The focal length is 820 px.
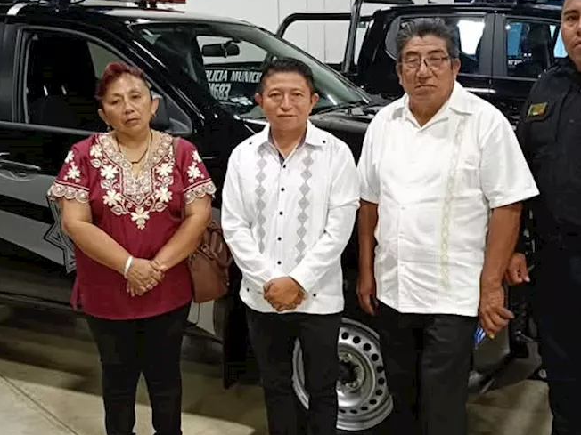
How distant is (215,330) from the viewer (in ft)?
10.3

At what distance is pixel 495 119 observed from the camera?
2263 mm

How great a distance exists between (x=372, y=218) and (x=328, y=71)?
75.4 inches

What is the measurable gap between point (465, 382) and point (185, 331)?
1147 millimetres

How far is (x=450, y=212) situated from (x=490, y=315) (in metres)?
0.32

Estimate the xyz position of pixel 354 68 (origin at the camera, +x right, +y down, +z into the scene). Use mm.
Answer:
(519, -1213, 6613)

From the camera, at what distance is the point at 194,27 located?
3.77 metres

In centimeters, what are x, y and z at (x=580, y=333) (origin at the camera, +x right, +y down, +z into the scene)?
(91, 36, 253)

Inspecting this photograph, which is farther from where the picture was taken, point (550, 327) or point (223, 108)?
point (223, 108)

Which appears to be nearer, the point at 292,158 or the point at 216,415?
the point at 292,158

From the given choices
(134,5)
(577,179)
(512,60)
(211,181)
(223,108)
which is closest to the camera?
(577,179)

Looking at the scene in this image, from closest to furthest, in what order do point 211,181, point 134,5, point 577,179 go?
point 577,179
point 211,181
point 134,5

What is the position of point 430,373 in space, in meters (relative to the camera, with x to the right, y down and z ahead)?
(0.41, 0.46, 2.38)

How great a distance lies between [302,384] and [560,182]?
125 cm

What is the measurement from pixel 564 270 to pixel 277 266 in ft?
2.84

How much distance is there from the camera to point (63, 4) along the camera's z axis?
3648 mm

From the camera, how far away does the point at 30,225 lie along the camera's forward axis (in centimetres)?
349

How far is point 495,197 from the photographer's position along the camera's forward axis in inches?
89.1

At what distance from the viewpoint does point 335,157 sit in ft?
8.11

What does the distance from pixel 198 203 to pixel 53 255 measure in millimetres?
1126

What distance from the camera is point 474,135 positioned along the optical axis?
227 cm

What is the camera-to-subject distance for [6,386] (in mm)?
3884

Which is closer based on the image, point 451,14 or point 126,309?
point 126,309
